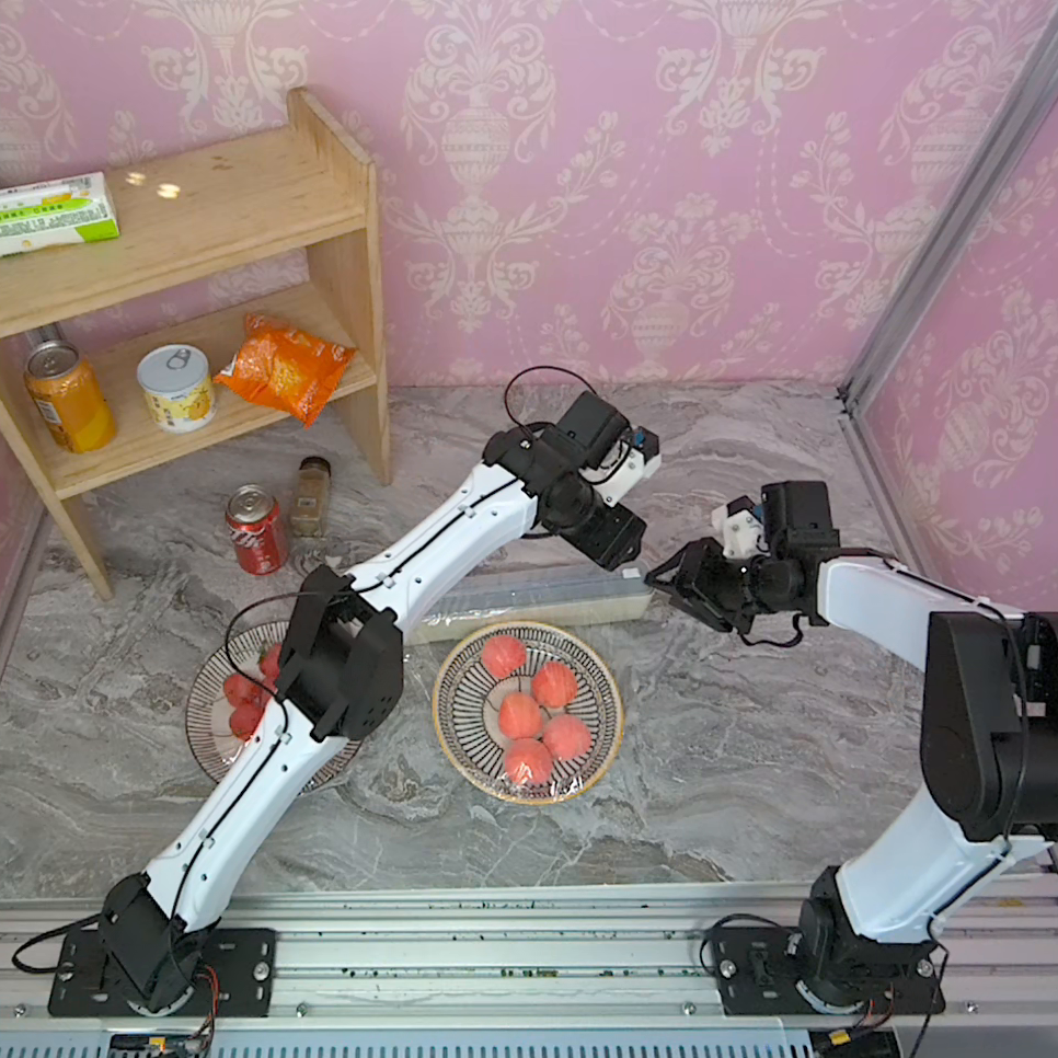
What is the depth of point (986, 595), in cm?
99.6
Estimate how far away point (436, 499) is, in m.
1.11
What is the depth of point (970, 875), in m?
0.55
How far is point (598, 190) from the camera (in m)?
1.00
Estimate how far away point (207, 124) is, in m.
0.94
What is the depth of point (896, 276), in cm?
111.0
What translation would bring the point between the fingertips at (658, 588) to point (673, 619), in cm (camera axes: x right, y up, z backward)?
2.5, -4.1, -2.6
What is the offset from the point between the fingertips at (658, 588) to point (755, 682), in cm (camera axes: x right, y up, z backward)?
10.3, -10.5, 2.6
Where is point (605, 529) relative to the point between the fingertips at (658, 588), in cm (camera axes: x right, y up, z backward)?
-8.6, 7.7, 10.2
